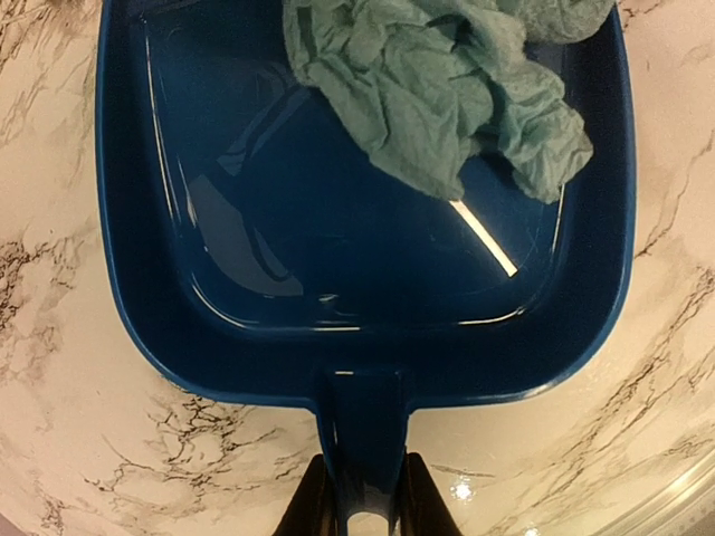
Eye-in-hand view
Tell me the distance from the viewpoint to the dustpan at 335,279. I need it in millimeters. Approximately 94 mm.
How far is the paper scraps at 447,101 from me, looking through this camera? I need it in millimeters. Approximately 65 mm.
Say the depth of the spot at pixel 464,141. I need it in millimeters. Approximately 69 mm.
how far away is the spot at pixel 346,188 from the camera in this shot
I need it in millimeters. Approximately 87 mm.
